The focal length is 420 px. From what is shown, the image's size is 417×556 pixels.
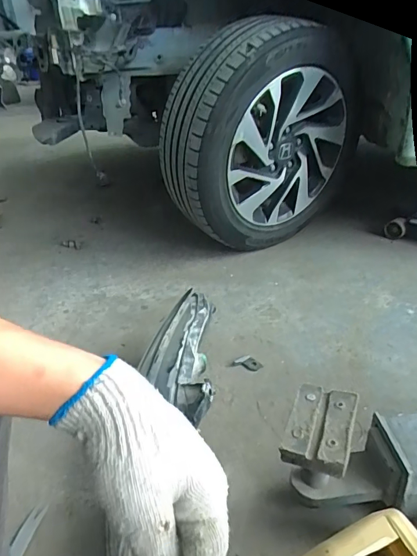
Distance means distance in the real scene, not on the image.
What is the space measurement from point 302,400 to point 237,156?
2.331 ft

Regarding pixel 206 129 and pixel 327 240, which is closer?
pixel 206 129

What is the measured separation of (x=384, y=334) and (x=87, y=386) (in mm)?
898

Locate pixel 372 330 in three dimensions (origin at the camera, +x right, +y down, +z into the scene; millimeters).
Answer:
(391, 125, 1008)

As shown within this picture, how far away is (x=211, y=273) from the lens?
126.9 centimetres

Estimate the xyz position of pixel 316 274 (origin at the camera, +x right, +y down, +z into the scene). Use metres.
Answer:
(0.308, -0.009, 1.202)

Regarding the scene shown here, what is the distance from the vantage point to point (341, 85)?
1218 millimetres

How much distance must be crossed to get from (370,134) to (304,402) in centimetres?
109.9

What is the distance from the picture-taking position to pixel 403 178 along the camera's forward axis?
4.725ft

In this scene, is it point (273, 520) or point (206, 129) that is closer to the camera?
point (273, 520)

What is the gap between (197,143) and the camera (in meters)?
1.041

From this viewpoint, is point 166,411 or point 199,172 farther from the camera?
point 199,172

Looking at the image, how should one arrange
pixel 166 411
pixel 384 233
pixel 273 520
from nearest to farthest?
pixel 166 411 < pixel 273 520 < pixel 384 233

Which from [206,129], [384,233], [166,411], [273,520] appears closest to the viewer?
[166,411]

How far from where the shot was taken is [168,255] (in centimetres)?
136.8

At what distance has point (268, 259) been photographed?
1.319m

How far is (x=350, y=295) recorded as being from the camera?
1134mm

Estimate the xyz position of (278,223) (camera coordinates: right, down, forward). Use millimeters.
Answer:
(219, -170, 1326)

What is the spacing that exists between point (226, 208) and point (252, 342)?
1.220 ft

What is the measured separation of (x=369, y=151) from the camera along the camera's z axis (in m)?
1.404

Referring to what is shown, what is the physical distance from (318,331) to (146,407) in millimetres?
813

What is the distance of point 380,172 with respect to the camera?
142.2 cm

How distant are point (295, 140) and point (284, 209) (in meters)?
0.209
